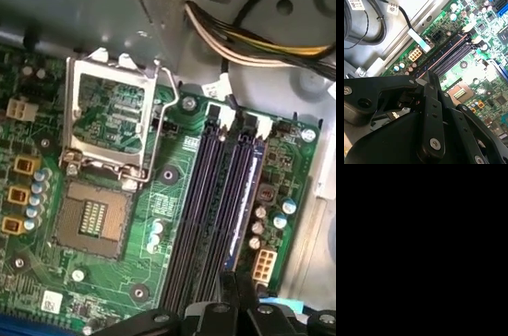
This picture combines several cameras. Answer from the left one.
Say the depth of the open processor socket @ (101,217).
Roughly 22.4 centimeters.
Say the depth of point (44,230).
Roughly 22.9 centimeters.
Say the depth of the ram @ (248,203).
Roughly 19.7 centimeters.
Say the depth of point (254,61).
Roughly 21.2 centimeters.
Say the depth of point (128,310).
Roughly 22.7 centimeters.
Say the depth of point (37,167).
Roughly 22.4 centimeters.
